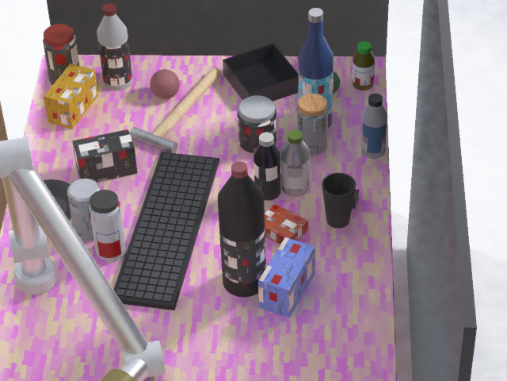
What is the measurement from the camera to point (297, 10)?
3.474m

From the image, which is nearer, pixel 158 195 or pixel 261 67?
pixel 158 195

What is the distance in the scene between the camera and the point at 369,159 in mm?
3101

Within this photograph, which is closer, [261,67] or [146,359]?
[146,359]

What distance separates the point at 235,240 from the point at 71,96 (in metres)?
0.653

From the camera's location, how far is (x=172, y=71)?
3241 mm

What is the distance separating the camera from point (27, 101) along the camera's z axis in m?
4.305

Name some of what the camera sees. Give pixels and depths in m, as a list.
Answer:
- bottle (316, 63): 3.038 m
- cup (338, 198): 2.882 m

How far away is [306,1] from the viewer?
3453 mm

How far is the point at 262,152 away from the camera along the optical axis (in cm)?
293.8

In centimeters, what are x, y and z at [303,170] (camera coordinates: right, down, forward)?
(10.3, -4.2, 297.6)

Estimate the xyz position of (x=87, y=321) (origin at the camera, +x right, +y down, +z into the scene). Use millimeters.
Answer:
(-324, 255, 2791)

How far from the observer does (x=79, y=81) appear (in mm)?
3198

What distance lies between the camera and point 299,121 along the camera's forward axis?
10.040ft

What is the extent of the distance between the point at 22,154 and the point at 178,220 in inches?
19.80

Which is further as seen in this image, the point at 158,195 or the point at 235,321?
the point at 158,195

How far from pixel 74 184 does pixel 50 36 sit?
0.475m

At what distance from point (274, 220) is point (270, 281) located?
0.735ft
